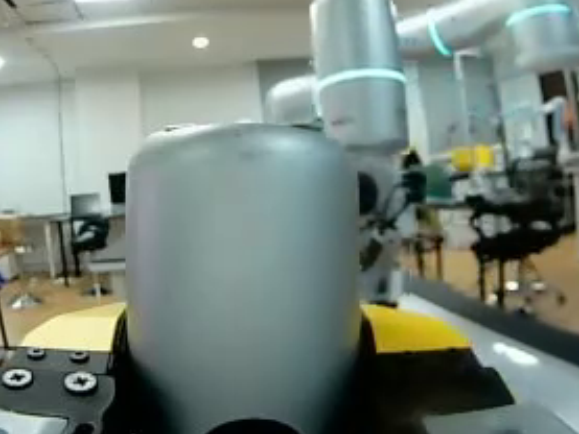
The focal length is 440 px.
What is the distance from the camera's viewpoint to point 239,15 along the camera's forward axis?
152.99 inches

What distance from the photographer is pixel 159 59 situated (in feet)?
15.871

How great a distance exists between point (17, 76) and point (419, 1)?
483.9 cm

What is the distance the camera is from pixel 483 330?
0.574m

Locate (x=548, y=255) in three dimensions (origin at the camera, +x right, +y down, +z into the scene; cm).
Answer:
(223.1, 44.5, 337.9)

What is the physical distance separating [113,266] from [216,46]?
3721mm

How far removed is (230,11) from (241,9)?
109 mm

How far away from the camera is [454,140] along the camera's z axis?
5.605m

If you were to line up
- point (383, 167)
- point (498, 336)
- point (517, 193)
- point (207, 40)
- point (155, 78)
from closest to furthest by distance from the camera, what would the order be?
point (383, 167)
point (498, 336)
point (517, 193)
point (207, 40)
point (155, 78)

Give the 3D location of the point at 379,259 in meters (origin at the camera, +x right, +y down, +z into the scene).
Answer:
(0.084, 0.042, 0.412)

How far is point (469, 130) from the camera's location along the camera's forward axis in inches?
199.07

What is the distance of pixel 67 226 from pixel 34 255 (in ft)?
2.109

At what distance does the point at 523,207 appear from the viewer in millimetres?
2245

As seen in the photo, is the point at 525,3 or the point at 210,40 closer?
the point at 525,3

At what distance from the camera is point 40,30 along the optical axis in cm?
337.6

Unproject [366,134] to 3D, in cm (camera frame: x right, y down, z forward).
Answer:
(7.8, -8.1, 43.4)

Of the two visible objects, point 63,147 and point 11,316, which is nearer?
point 11,316

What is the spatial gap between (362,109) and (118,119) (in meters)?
5.046

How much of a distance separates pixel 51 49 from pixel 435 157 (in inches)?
188.84

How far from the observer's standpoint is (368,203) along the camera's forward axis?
0.434 metres

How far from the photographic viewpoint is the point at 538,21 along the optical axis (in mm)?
605

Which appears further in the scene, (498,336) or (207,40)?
(207,40)

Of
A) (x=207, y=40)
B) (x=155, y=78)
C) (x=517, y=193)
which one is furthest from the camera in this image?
(x=155, y=78)
